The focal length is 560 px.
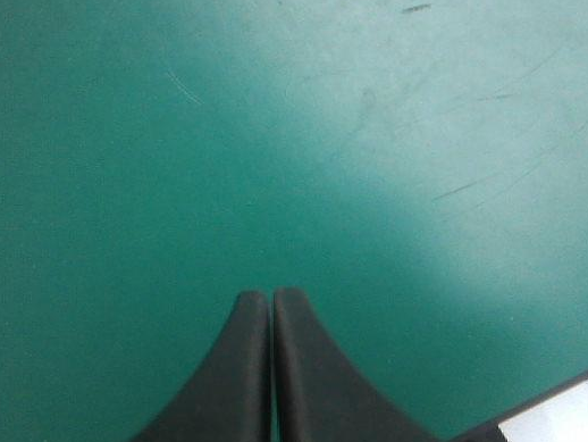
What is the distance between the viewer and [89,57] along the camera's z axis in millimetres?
203

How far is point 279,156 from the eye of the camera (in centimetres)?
19.4

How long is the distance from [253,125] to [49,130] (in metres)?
0.080

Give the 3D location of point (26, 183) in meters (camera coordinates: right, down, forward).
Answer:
(-0.102, -0.014, 0.210)

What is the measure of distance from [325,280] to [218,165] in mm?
55

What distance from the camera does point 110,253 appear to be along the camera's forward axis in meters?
0.206

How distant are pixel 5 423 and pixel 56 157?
10.4cm

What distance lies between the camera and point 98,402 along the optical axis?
0.211 m

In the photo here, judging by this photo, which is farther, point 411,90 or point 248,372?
point 411,90

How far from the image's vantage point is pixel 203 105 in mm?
198

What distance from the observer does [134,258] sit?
205 millimetres

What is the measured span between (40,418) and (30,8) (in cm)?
15.6

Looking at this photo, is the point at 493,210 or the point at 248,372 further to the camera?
the point at 493,210

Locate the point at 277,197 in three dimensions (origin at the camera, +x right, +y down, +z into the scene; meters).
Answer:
(-0.006, -0.008, 0.195)

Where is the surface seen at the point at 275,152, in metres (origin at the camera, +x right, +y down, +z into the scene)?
(-0.007, -0.024, 0.194)

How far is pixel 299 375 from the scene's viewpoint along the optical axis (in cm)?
8.5

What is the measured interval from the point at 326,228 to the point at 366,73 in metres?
0.054

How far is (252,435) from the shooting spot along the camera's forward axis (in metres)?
0.069

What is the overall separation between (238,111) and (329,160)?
3.7 cm

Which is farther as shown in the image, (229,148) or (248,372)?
(229,148)

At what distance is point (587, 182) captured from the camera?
17.9cm
